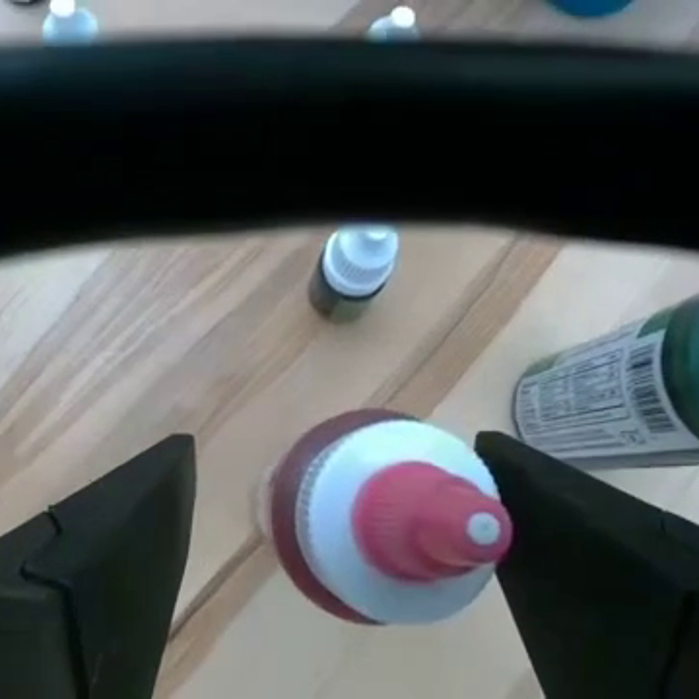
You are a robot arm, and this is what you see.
1. Viewing this photo the right way up, on which side of the white cap near (362, 249) does the small white-capped bottle near (72, 28) appear: right or left?
Left
2. Project the centers of the white cap near (362, 249) and the small white-capped bottle near (72, 28) onto the image's horizontal axis. Which end of the resulting interval, left or right, comes from the white cap near (362, 249)?
Right
